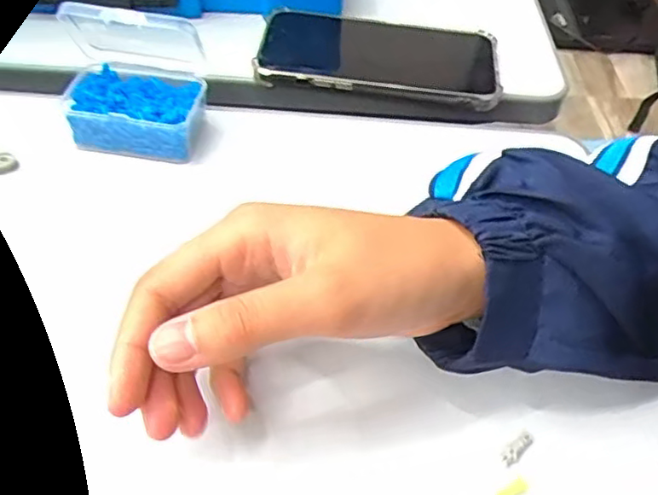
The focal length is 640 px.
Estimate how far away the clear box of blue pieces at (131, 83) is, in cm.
37.3
